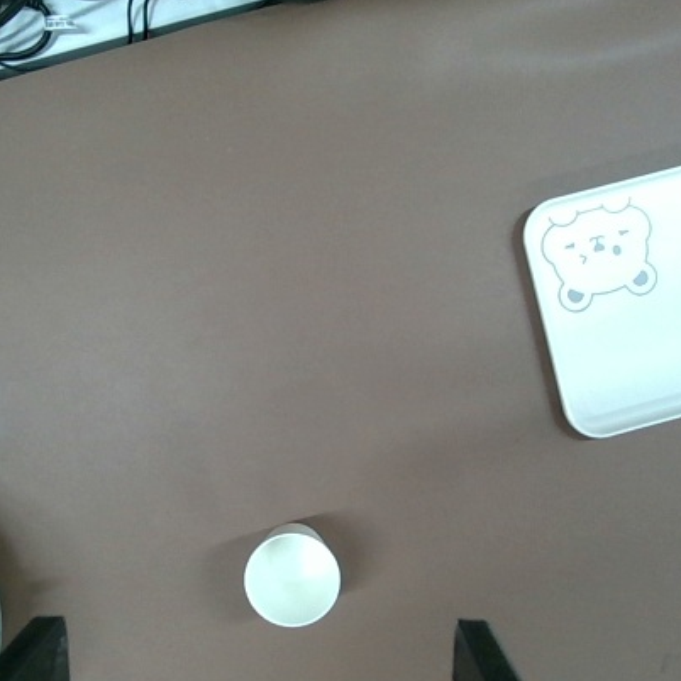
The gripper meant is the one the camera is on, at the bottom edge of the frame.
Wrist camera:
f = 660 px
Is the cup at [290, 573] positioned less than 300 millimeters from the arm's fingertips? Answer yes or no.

No.

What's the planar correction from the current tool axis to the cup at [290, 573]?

Right: 1 millimeter / down: 103 millimeters.

